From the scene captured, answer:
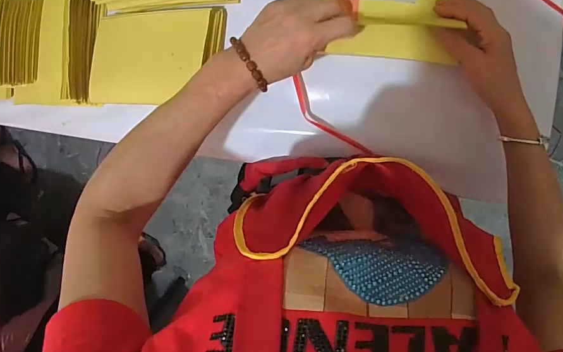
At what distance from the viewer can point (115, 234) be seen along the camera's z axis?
0.964ft

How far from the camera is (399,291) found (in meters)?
0.208

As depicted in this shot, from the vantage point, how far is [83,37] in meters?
0.440

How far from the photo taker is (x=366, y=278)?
0.215 meters

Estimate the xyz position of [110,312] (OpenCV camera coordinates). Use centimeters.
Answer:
(-11.5, 9.1, 23.1)

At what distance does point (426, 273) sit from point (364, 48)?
0.850ft

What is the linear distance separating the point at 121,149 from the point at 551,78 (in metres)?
0.483

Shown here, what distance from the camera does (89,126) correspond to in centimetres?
49.9

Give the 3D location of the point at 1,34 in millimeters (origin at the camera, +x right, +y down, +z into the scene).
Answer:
(-333, -167, 351)

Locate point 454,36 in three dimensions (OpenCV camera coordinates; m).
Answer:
(0.172, -0.139, 0.342)

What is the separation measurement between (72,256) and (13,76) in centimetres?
27.0

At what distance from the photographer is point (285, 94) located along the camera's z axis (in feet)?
1.606

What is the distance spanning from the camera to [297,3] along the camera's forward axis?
0.327m

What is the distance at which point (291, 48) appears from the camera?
0.325 metres

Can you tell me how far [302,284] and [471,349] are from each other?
10.2 cm

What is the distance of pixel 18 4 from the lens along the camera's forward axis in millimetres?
365
